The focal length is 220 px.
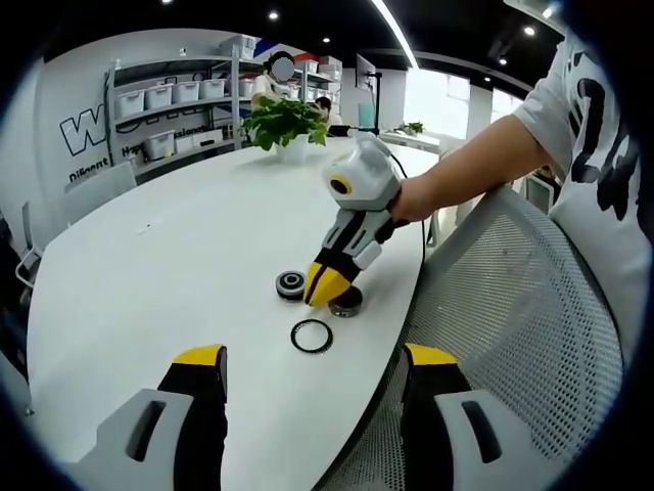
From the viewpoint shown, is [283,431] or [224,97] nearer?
[283,431]

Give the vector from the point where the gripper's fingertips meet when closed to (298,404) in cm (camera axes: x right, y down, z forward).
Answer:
(-2.6, 8.7, 4.9)

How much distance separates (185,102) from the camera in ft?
4.709

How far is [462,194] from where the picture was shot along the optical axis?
0.245m

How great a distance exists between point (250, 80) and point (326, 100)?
3.885ft

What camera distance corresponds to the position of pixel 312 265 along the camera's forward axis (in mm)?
264

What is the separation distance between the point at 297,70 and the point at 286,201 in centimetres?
352.3

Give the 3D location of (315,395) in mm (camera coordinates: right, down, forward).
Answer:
(-7, 139, 173)

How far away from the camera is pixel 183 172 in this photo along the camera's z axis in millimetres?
858

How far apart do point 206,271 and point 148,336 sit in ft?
0.466

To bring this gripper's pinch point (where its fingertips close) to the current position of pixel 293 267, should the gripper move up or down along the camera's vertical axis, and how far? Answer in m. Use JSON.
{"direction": "up", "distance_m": 0.031}

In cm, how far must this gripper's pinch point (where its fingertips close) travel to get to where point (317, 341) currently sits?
11.8

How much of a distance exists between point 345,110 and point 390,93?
127.0 centimetres

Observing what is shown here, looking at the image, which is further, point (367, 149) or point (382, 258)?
point (382, 258)

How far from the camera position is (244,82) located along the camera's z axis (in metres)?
1.956

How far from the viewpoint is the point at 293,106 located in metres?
0.758

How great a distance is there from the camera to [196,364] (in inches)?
3.04

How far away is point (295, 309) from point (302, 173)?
1.947 feet

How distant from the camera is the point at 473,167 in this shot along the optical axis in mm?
219

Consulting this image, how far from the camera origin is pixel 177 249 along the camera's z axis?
0.353 metres

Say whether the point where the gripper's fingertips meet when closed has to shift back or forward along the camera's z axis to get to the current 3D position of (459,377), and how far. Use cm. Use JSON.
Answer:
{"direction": "back", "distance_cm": 5.0}

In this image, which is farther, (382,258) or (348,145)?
(348,145)

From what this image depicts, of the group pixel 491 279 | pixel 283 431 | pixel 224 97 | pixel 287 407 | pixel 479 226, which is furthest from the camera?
pixel 224 97

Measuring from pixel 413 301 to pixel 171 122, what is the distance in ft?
9.771

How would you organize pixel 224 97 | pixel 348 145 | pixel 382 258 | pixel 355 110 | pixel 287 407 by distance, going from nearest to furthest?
1. pixel 287 407
2. pixel 382 258
3. pixel 348 145
4. pixel 224 97
5. pixel 355 110

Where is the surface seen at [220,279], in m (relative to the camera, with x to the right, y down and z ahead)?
(-0.152, 0.045, 0.294)

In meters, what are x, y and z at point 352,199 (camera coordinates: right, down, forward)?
(0.034, -0.057, 0.244)
